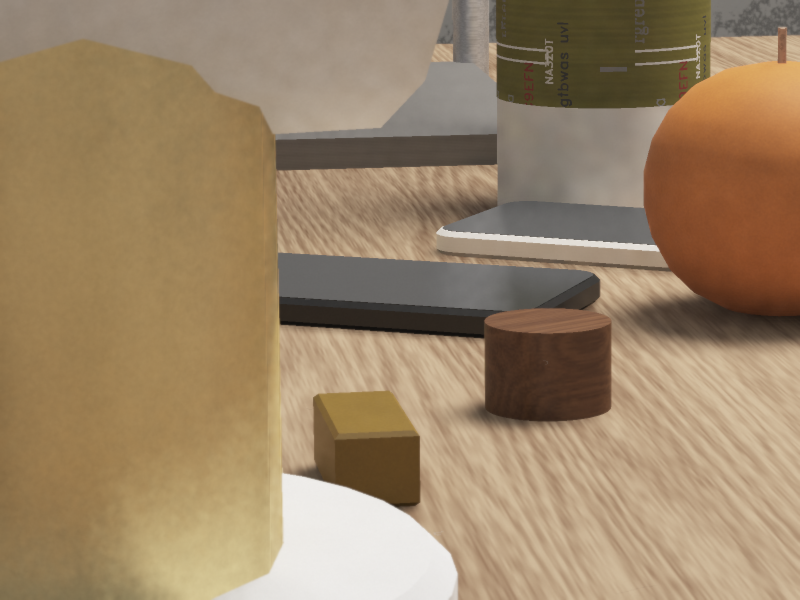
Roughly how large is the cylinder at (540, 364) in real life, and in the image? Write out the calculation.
True size ≈ 3.1 cm
Edge pixels: (485, 364), (610, 364)
Apparent size = 610 - 485 = 125 px
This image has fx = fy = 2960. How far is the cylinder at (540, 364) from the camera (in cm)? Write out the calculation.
Depth = focal length · true size / apparent size = 2960 · 3.1 / 125 = 73.4 cm
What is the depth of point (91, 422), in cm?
45.1
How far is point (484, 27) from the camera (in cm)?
141.0
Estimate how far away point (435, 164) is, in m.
1.165
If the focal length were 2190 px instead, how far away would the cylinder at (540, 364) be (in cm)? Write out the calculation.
Depth = focal length · true size / apparent size = 2190 · 3.1 / 125 = 54.3 cm
